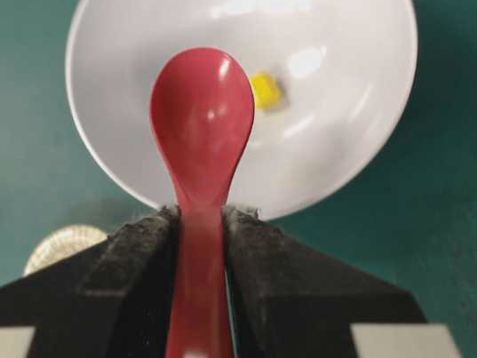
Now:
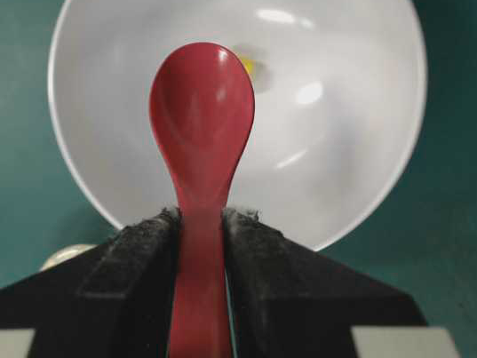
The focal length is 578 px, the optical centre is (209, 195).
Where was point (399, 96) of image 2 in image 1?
[380, 99]
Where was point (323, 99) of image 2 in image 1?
[312, 127]
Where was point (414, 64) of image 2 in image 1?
[392, 69]
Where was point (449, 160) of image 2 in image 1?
[434, 194]
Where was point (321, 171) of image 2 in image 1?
[309, 178]
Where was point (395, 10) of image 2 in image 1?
[374, 35]
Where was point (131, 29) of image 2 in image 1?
[140, 62]
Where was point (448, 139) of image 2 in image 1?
[432, 175]
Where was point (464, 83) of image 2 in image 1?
[443, 124]
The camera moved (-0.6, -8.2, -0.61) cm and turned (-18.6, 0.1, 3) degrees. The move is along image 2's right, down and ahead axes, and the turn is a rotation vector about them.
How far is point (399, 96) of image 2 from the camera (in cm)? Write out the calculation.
In image 1: (380, 99)
Lens distortion: small
With the camera's turn undone = (380, 99) rotated by (18.6, -0.1, -3) degrees = (388, -123)
Shift in y = -123 - 96 = -219 px
Pixels from centre = -123 - 195 = -318 px
Depth = (focal length * move down - pixels from centre * move ahead) / shift = (578 * (-8.2) - (-318) * (-0.61)) / (-219) = (-4739.6 - 193.98) / (-219) = -4933.58 / (-219) = 22.5 cm
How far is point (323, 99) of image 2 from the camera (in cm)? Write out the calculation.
In image 1: (312, 127)
Lens distortion: small
With the camera's turn undone = (312, 127) rotated by (18.6, -0.1, -3) degrees = (312, -84)
Shift in y = -84 - 99 = -183 px
Pixels from centre = -84 - 195 = -279 px
Depth = (focal length * move down - pixels from centre * move ahead) / shift = (578 * (-8.2) - (-279) * (-0.61)) / (-183) = (-4739.6 - 170.19) / (-183) = -4909.79 / (-183) = 26.8 cm
